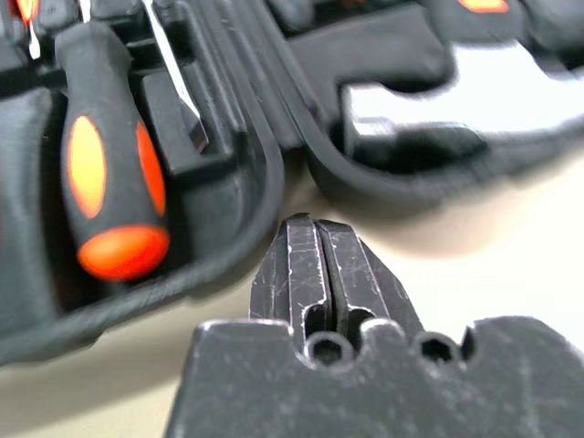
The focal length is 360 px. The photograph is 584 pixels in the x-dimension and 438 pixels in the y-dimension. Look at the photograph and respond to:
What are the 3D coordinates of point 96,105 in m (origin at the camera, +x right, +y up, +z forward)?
(-0.058, 0.035, 0.109)

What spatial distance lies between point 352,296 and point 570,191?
0.336 feet

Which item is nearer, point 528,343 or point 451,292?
point 528,343

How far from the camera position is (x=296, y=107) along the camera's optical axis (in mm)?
108

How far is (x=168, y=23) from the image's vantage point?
135 millimetres

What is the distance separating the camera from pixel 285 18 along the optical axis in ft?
0.470

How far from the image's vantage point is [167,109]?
125 mm

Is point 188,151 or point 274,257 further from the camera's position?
point 188,151

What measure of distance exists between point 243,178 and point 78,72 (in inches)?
2.43

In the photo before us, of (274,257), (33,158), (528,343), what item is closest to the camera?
(528,343)

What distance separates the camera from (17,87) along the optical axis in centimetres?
13.1

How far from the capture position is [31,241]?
10.0 cm

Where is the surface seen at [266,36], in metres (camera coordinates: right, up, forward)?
(-0.007, 0.061, 0.120)

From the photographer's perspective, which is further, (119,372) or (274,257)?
(119,372)

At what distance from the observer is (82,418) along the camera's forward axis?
101mm

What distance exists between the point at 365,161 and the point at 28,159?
0.323 ft

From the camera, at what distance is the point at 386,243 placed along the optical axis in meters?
0.115

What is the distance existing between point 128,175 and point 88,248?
23mm

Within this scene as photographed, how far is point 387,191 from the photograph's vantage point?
0.096m

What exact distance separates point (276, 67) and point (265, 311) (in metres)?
0.083

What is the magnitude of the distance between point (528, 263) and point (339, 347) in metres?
0.088

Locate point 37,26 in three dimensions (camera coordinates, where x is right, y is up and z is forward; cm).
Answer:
(-9.5, 7.3, 13.5)

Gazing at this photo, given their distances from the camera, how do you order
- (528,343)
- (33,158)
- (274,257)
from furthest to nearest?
(33,158) > (274,257) > (528,343)
